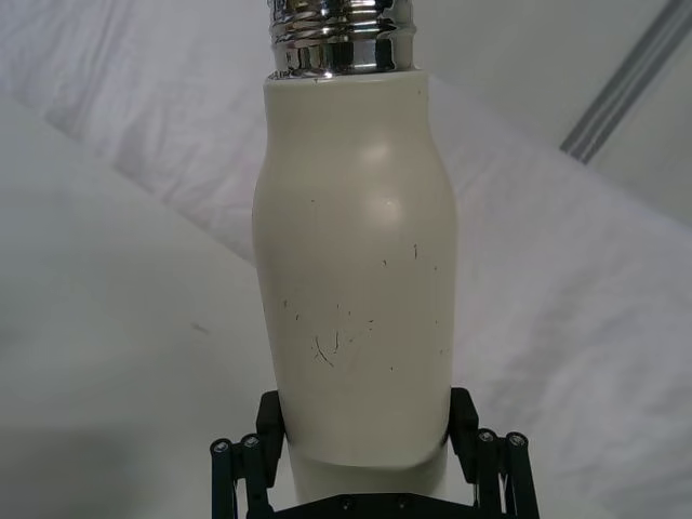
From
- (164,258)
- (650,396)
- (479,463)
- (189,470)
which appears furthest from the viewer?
(650,396)

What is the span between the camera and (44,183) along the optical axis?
470 millimetres

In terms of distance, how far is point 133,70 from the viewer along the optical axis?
59.4cm

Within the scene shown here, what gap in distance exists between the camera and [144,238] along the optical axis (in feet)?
1.573

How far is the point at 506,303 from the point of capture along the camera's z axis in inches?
20.66

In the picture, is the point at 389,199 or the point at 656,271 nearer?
the point at 389,199

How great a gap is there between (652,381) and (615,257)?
0.520 feet

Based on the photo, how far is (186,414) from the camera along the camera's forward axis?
1.008ft

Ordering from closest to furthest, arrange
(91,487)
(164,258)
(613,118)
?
(91,487) → (164,258) → (613,118)

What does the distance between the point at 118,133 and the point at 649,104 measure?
77.8cm

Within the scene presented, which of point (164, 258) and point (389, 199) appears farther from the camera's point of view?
point (164, 258)

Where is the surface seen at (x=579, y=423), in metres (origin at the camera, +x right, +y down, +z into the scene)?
(0.290, 0.199, 0.536)

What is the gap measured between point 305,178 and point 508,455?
111mm

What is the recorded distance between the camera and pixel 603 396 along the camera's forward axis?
0.520 m

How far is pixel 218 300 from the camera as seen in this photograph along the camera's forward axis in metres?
0.452

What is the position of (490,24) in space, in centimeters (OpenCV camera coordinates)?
(21.1, -36.6, 63.8)

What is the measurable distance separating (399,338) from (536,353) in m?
0.465

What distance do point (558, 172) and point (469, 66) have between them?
0.277 metres

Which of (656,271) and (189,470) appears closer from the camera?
(189,470)

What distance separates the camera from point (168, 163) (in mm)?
611

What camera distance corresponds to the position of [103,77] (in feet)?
1.998

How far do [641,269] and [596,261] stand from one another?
4.9 centimetres

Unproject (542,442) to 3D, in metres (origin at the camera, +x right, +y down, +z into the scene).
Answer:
(0.251, 0.231, 0.554)
